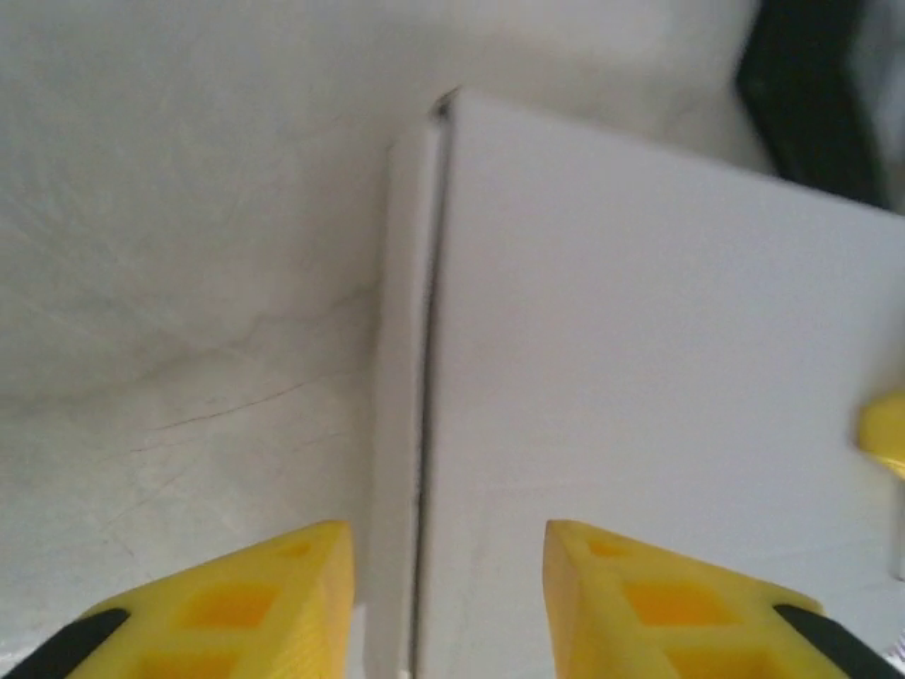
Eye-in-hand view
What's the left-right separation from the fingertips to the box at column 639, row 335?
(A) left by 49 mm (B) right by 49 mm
(B)
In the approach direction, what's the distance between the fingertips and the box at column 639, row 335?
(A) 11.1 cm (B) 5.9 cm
(B)
